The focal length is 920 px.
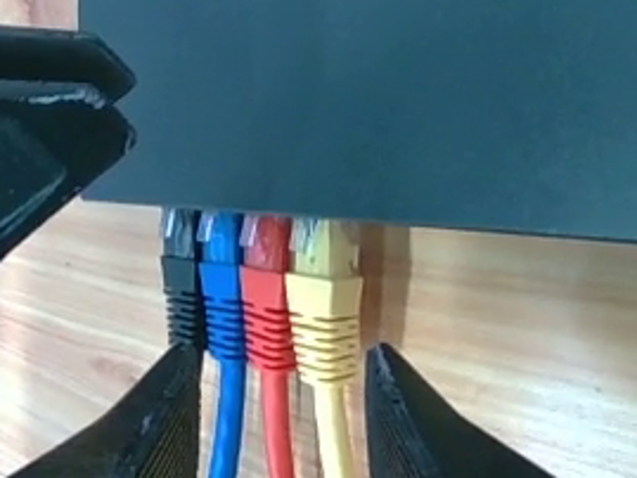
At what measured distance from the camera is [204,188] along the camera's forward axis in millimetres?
186

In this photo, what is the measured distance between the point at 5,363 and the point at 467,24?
9.05 inches

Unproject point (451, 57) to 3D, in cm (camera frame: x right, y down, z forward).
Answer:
(2.0, -2.8, 14.1)

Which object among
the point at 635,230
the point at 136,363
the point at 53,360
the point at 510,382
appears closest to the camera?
the point at 635,230

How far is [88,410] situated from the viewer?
10.79 inches

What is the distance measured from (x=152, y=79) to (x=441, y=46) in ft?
0.255

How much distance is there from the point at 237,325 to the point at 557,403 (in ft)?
0.227

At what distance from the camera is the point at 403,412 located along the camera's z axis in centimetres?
11.1

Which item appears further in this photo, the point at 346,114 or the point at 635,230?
the point at 346,114

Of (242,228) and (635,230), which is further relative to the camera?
(242,228)

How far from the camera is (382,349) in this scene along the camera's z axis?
15.2cm

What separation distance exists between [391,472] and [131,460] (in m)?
0.027

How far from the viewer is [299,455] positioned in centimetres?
20.9

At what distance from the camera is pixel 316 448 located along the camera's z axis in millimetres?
205

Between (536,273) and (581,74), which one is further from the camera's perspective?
(536,273)

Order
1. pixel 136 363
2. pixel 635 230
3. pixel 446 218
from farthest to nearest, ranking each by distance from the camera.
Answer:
pixel 136 363 → pixel 446 218 → pixel 635 230

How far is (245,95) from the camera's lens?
6.92 inches

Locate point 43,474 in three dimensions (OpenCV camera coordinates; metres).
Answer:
(-0.028, 0.024, 0.092)

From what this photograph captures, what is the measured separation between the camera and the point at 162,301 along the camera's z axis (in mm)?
243

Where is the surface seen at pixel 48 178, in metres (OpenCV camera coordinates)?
(-0.043, -0.010, 0.146)

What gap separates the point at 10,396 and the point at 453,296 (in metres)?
0.194

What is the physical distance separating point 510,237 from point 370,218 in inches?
1.10

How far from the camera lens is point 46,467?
9.4 cm
